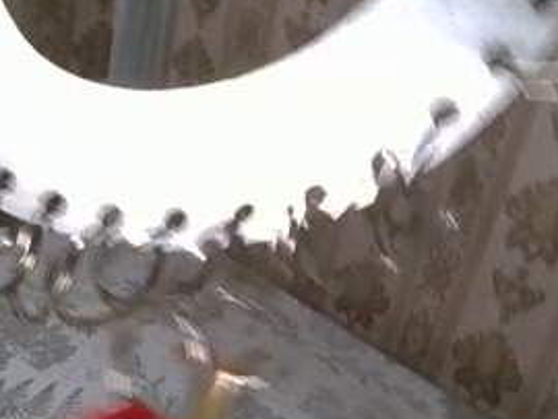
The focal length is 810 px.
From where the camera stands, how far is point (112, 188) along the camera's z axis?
13.4cm

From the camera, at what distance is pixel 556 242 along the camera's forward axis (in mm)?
648

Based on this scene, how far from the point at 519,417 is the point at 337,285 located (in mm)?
213

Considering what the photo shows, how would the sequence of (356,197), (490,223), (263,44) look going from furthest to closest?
(263,44) > (490,223) > (356,197)

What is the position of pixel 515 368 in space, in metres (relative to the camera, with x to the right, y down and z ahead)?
(0.196, 0.133, 0.680)

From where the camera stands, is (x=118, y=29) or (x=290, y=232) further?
(x=118, y=29)

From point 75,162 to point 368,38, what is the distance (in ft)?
0.171

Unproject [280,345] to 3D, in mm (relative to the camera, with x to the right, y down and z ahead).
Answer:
(1, 120, 702)

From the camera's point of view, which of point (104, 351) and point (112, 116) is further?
point (104, 351)

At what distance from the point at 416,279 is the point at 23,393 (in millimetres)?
362

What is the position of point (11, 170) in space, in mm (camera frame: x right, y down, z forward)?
(-47, -7, 139)

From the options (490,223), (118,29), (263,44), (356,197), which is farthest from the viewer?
(118,29)

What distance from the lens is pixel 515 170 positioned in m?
0.666

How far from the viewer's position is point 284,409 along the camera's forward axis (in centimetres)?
61.4

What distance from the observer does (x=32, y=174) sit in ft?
0.453

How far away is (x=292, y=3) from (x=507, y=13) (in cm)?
69.5

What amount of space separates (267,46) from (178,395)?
0.385 metres

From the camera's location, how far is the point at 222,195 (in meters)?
0.130

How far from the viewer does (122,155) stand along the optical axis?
0.135 meters

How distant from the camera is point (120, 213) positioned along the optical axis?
13.3 cm

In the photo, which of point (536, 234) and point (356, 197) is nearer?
point (356, 197)

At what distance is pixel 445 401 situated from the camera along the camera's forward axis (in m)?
0.674
